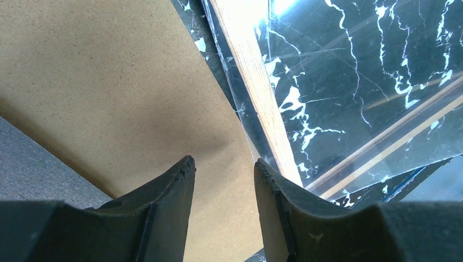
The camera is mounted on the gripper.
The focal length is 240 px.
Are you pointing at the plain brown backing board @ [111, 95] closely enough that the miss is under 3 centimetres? no
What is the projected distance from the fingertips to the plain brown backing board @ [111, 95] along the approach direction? About 0.8 centimetres.
